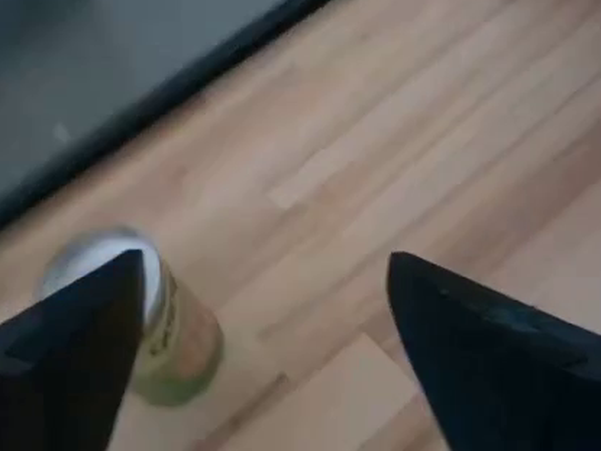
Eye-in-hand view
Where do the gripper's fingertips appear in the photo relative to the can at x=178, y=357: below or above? above
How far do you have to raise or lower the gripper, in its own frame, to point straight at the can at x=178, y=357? down by 104 millimetres
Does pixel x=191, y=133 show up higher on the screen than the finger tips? yes
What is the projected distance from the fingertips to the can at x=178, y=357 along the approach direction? 101 millimetres
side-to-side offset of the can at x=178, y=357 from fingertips left by 38 millimetres
